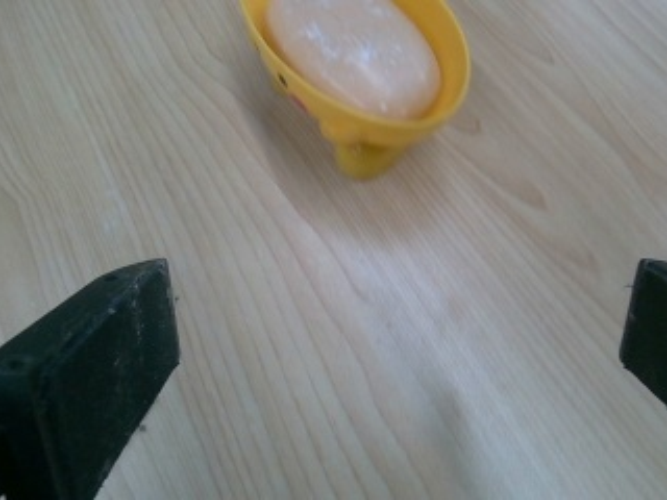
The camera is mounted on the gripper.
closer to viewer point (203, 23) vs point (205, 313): Point (205, 313).
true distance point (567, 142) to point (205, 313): 7.5 inches.
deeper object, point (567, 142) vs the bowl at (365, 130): Point (567, 142).
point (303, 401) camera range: 7.0 inches.
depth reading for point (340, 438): 6.8 inches.
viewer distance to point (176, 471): 6.8 inches.
